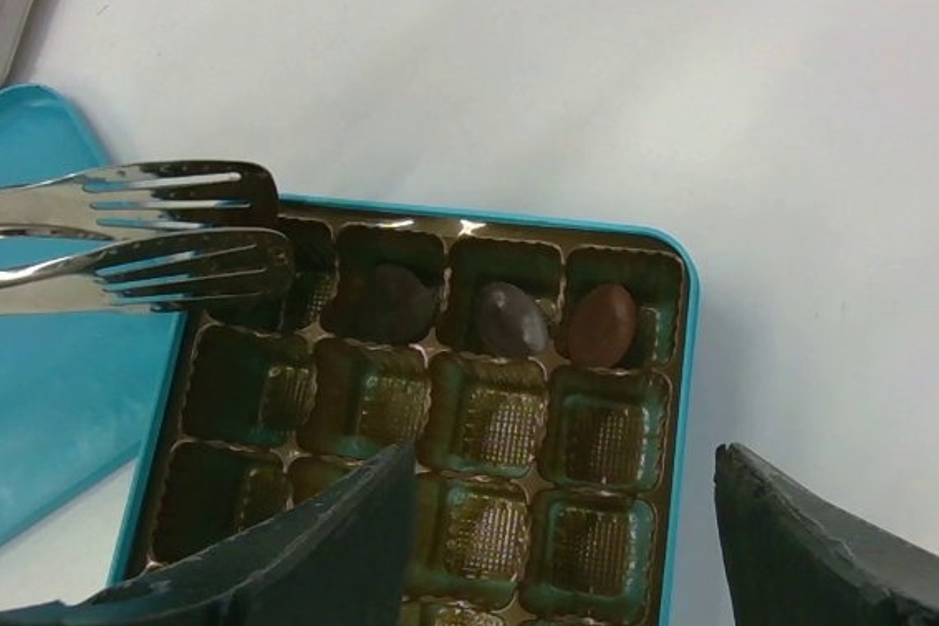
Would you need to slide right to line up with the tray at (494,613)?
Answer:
No
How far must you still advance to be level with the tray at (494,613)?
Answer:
Approximately 0.9 cm.
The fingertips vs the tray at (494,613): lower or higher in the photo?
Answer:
Higher.
